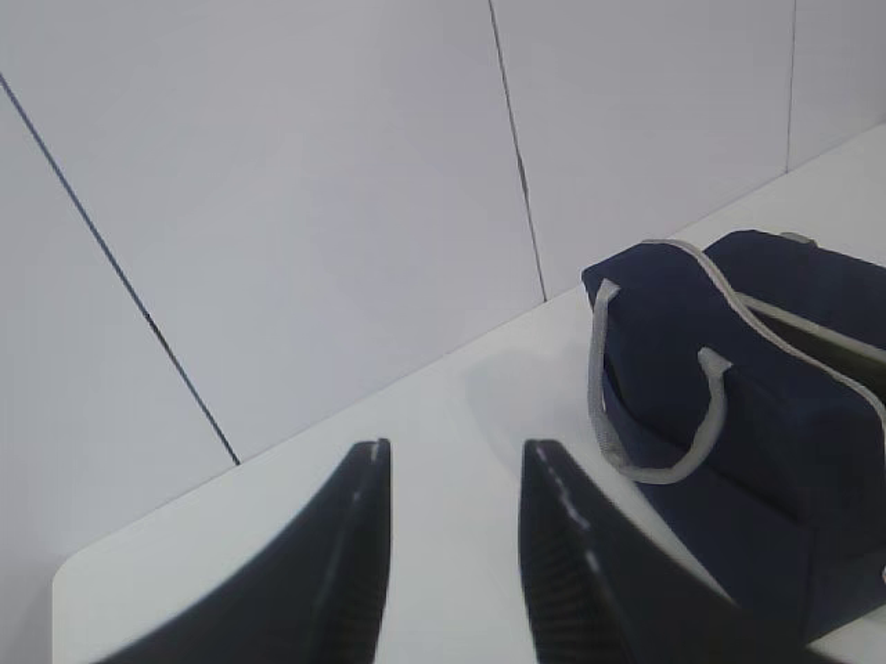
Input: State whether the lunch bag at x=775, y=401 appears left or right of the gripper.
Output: Right, I think.
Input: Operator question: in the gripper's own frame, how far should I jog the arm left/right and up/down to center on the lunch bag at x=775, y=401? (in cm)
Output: The gripper should go 16.9 centimetres right and 10.0 centimetres down.
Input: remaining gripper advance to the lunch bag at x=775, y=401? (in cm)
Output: 21.6 centimetres or so.
